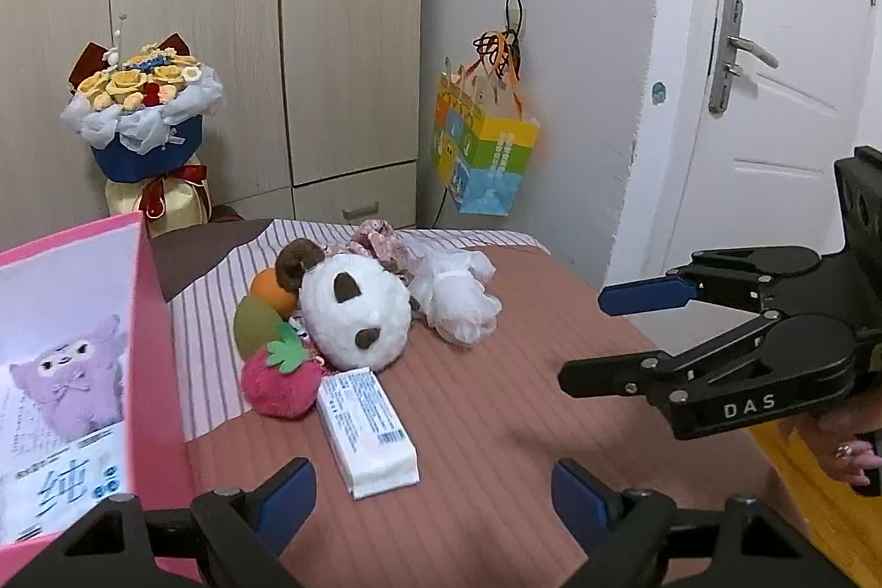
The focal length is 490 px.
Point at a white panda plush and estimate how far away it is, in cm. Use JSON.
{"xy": [357, 315], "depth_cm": 31.1}
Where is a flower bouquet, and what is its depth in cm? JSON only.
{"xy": [138, 110], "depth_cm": 55.0}
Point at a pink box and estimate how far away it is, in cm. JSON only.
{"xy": [66, 291], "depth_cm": 31.5}
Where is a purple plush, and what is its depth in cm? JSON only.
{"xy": [73, 382], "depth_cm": 27.2}
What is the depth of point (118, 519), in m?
0.078
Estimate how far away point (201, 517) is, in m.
0.084
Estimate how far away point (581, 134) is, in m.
0.709
